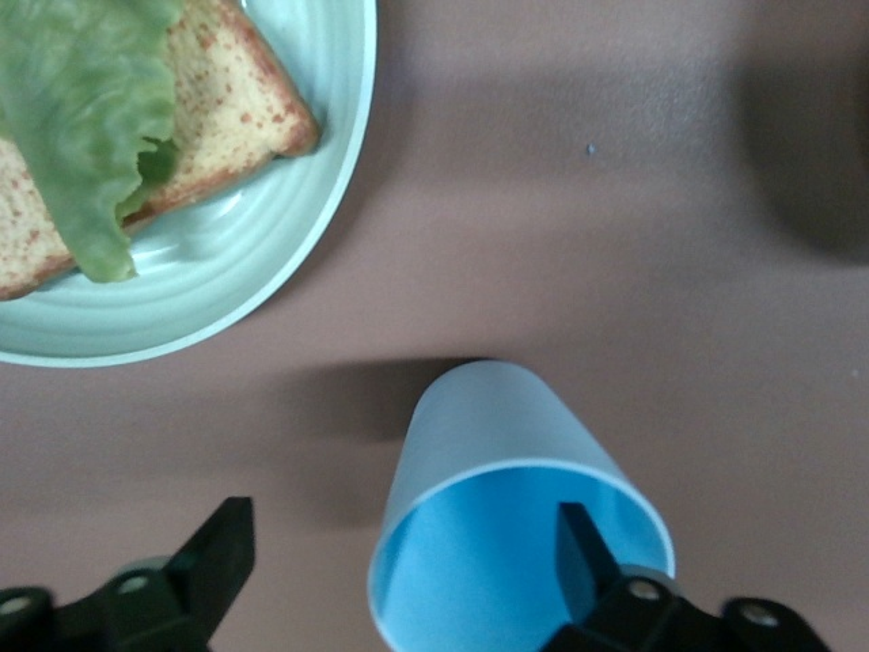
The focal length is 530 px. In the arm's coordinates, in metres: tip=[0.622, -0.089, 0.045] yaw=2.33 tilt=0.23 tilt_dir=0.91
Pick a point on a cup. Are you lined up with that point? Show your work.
Cup: pixel (463, 580)
Spot straight below the gripper: (405, 530)
Error right in the picture ≈ 0.017 m
Error up in the picture ≈ -0.019 m
Picture right, in the arm's axes = (cos(yaw), sin(yaw)) = (cos(2.33), sin(2.33)) = (-0.688, 0.725)
Picture up, in the arm's axes = (-sin(yaw), cos(yaw)) = (-0.725, -0.688)
Move = error right × picture right + error up × picture up = 0.017 × (-0.688, 0.725) + (-0.019) × (-0.725, -0.688) = (0.002, 0.025) m
New position = tip + move = (0.622, -0.089) + (0.002, 0.025) = (0.624, -0.064) m
Distance to move = √(0.002² + 0.025²) = 0.025 m
Lined up (within 0.02 m)? 0.025 ≥ 0.02, so no
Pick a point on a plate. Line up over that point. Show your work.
Plate: pixel (219, 257)
Spot straight below the gripper: (405, 530)
Error right in the picture ≈ -0.061 m
Error up in the picture ≈ 0.080 m
Picture right, in the arm's axes = (cos(yaw), sin(yaw)) = (cos(2.33), sin(2.33)) = (-0.688, 0.725)
Picture up, in the arm's axes = (-sin(yaw), cos(yaw)) = (-0.725, -0.688)
Move = error right × picture right + error up × picture up = -0.061 × (-0.688, 0.725) + 0.080 × (-0.725, -0.688) = (-0.016, -0.099) m
New position = tip + move = (0.622, -0.089) + (-0.016, -0.099) = (0.606, -0.188) m
Distance to move = √((-0.016)² + (-0.099)²) = 0.100 m
Lined up before moving (within 0.02 m)? 0.100 ≥ 0.02, so no
